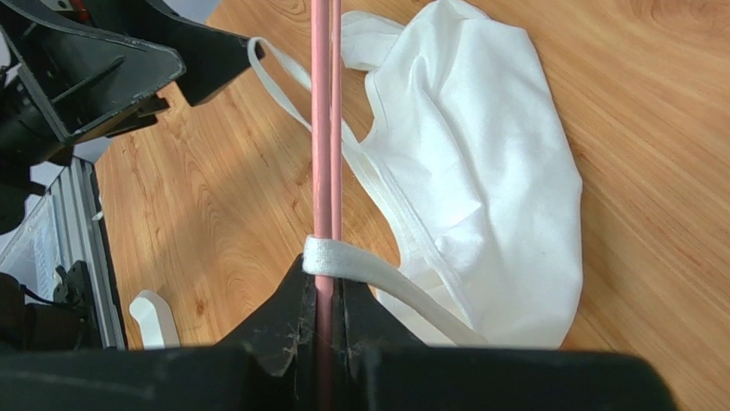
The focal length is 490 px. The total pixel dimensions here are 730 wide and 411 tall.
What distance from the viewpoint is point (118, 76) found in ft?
0.830

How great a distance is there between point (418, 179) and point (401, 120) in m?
0.055

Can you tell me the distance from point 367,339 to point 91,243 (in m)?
0.648

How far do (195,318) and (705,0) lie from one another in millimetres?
453

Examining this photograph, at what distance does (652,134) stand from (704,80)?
0.038 metres

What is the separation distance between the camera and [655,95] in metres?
0.288

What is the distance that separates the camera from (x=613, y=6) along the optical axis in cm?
31.8

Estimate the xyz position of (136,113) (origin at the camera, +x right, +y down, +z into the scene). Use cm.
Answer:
(-15.2, -6.1, 31.2)

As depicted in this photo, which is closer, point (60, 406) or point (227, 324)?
point (60, 406)

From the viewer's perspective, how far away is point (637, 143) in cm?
28.6

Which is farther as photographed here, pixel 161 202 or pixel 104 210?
pixel 104 210

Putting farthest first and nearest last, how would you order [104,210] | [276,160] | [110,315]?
[104,210]
[110,315]
[276,160]

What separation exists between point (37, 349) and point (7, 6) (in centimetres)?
39.2

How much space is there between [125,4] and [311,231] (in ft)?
0.720

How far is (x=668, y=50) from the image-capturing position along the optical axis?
29.2cm

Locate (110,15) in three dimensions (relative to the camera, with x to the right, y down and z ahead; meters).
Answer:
(-0.176, -0.131, 0.321)

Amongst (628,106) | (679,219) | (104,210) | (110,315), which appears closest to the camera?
(679,219)

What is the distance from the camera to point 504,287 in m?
0.272

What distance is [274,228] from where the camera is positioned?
430 mm

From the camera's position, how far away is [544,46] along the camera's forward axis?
13.28 inches

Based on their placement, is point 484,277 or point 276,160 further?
point 276,160

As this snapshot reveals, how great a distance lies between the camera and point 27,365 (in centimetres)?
3.2

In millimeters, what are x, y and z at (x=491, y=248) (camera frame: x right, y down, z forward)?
(72, 25, 283)
